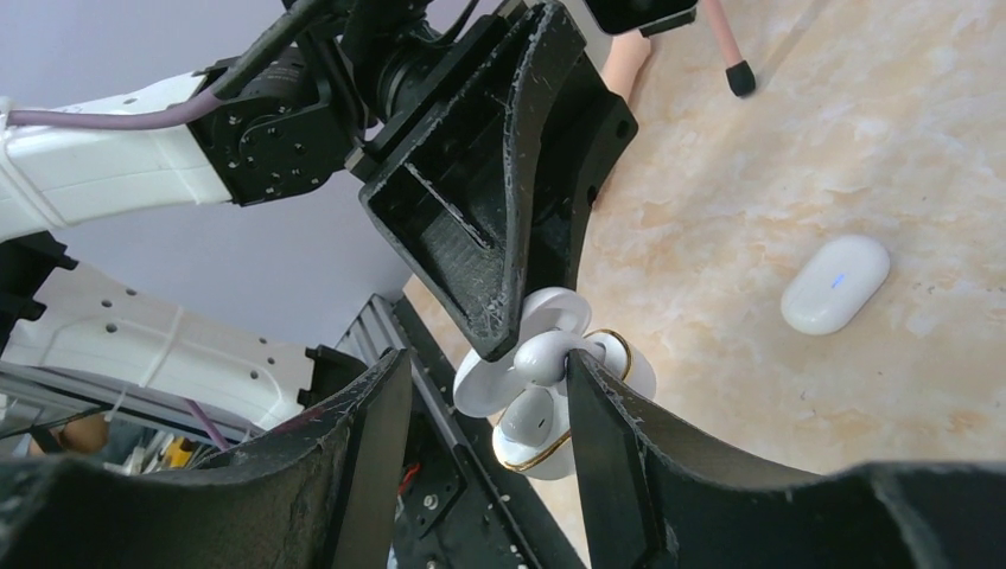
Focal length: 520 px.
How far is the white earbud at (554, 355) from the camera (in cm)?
15.3
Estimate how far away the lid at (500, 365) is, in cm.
16.3
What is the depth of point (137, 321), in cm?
37.1
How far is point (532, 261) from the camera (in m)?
0.192
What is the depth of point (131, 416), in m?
0.688
